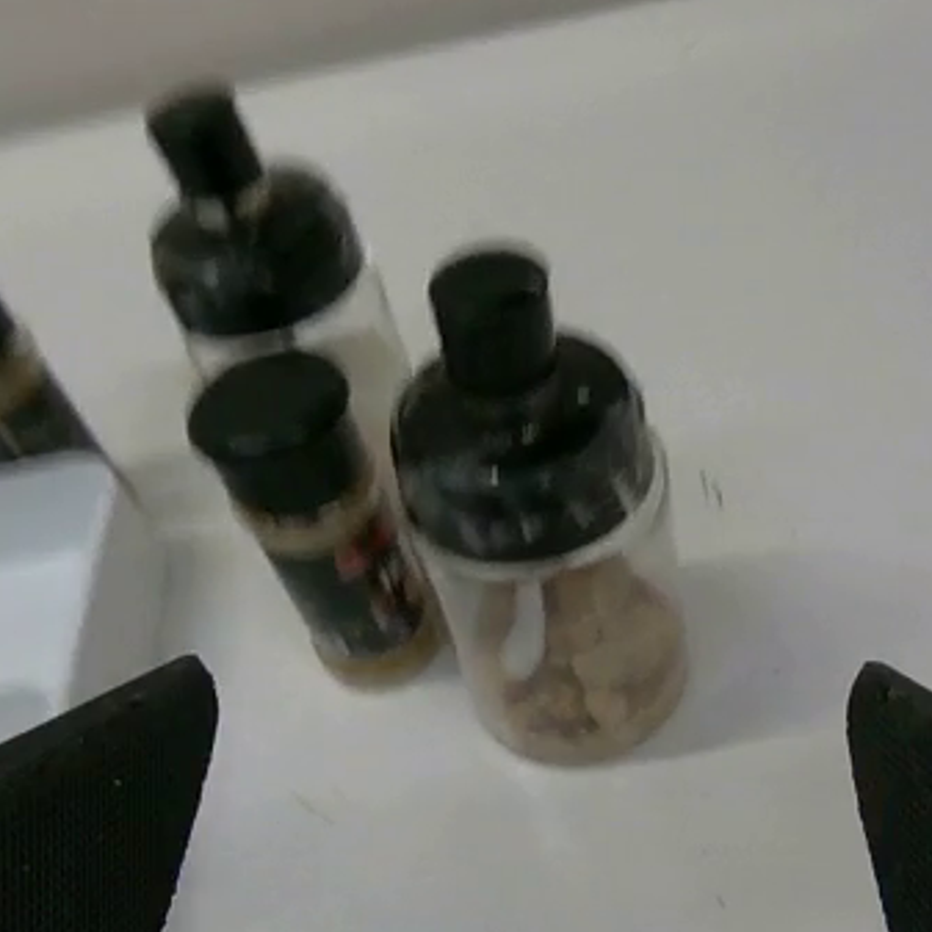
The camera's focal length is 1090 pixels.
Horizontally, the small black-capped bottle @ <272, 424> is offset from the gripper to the left.
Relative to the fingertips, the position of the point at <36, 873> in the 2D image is lower.
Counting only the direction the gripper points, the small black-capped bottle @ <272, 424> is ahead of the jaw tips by 10.4 cm.
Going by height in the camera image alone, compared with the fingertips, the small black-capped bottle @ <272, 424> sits higher.
